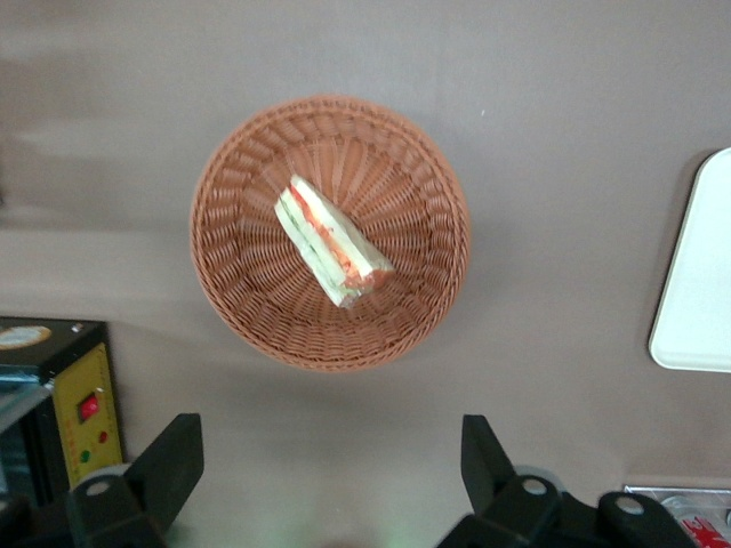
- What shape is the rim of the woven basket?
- The rim of the basket is round.
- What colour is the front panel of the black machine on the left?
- The front panel is yellow.
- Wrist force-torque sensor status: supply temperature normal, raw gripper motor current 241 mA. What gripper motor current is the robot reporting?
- The reported gripper motor current is 241 mA.
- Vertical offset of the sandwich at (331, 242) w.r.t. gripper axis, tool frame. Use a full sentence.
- The end-effector-frame vertical offset from the gripper line to the sandwich at (331, 242) comes out to 44 millimetres up.
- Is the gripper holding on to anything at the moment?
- No, the gripper's jaws are open and nothing is between them.
